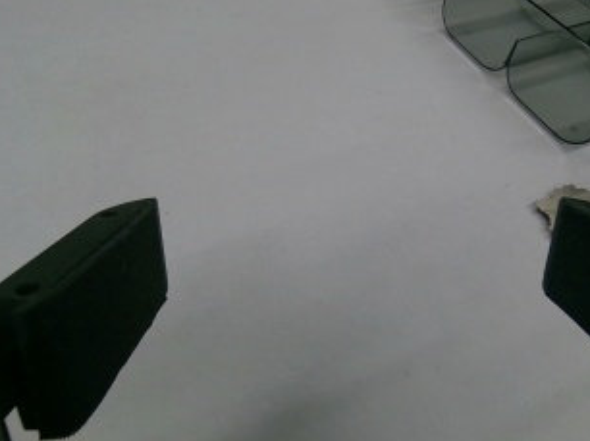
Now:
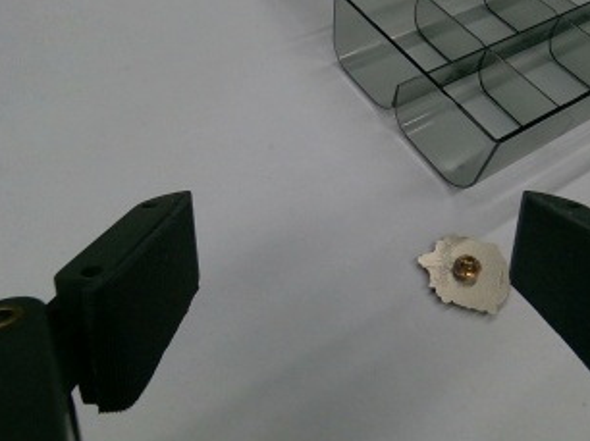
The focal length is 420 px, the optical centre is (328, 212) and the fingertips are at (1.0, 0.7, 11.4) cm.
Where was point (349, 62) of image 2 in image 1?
[458, 29]
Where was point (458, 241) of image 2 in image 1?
[576, 193]
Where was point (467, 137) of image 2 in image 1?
[587, 95]
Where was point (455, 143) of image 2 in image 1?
[571, 104]
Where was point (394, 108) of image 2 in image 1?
[506, 68]
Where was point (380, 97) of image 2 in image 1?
[490, 60]
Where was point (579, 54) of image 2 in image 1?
out of view
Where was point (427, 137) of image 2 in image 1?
[540, 97]
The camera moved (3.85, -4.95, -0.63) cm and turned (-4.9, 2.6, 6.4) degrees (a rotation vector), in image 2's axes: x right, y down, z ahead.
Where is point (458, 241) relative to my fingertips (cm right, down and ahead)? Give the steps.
Match in image 1: (576, 193)
Lens distortion: small
With the camera's turn undone = (576, 193) rotated by (4.9, -2.6, -6.4) degrees = (548, 132)
Disparity in y = 132 - 241 = -109 px
Pixels from centre = 132 - 212 = -80 px
Depth = (focal length * move down - pixels from centre * move ahead) / disparity = (420 * (-4.95) - (-80) * (-0.63)) / (-109) = (-2079 - 50.4) / (-109) = -2129.4 / (-109) = 19.5 cm
Right of the camera = (x - centre x) * depth / focal length = (458 - 328) * 19.5 / 420 = 6.0 cm
Down from the camera = (y - centre y) * depth / focal length = (241 - 212) * 19.5 / 420 = 1.3 cm
Offset = (right, down, depth) - fingertips = (6.0, 1.3, 19.5) - (1.0, 0.7, 11.4) = (5.0, 0.6, 8.1) cm
Between the fingers? no
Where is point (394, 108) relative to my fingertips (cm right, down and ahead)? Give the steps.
Match in image 1: (506, 68)
Lens distortion: small
With the camera's turn undone = (506, 68) rotated by (4.9, -2.6, -6.4) degrees = (470, 11)
Disparity in y = 11 - 108 = -97 px
Pixels from centre = 11 - 212 = -201 px
Depth = (focal length * move down - pixels from centre * move ahead) / disparity = (420 * (-4.95) - (-201) * (-0.63)) / (-97) = (-2079 - 126.63) / (-97) = -2205.63 / (-97) = 22.7 cm
Right of the camera = (x - centre x) * depth / focal length = (394 - 328) * 22.7 / 420 = 3.6 cm
Down from the camera = (y - centre y) * depth / focal length = (108 - 212) * 22.7 / 420 = -5.6 cm
Offset = (right, down, depth) - fingertips = (3.6, -5.6, 22.7) - (1.0, 0.7, 11.4) = (2.6, -6.3, 11.3) cm
Between the fingers? no
